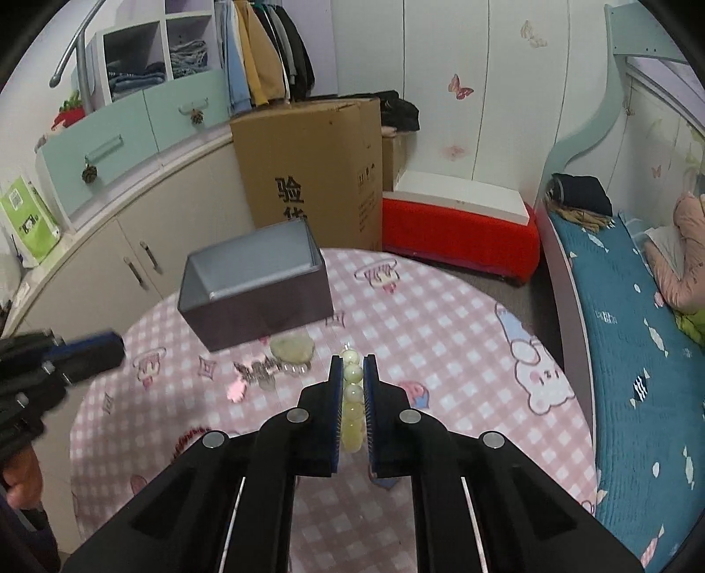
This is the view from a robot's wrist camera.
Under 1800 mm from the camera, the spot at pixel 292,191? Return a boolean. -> true
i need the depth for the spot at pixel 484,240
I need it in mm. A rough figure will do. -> 1122 mm
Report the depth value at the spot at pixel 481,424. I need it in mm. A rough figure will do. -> 192 mm
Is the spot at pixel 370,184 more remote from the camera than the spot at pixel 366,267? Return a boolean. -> true
